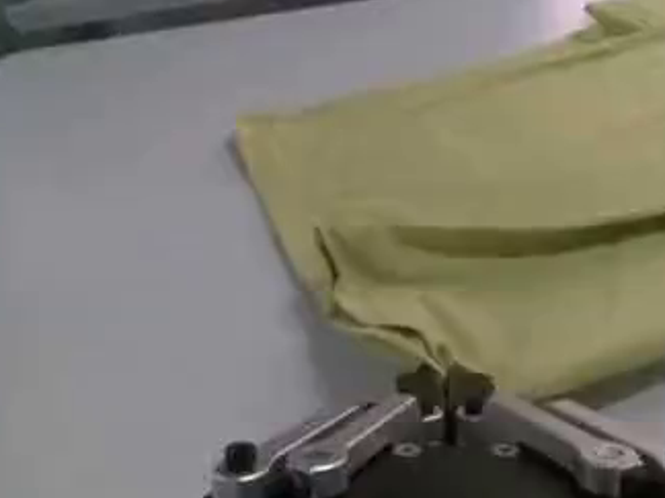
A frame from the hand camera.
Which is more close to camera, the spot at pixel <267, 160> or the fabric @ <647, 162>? fabric @ <647, 162>
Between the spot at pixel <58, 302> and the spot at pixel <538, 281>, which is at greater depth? spot at pixel <58, 302>
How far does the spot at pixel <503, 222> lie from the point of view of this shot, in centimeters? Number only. 31.4
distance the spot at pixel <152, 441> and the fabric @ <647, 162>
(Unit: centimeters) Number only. 26.9
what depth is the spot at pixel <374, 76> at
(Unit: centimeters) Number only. 48.5
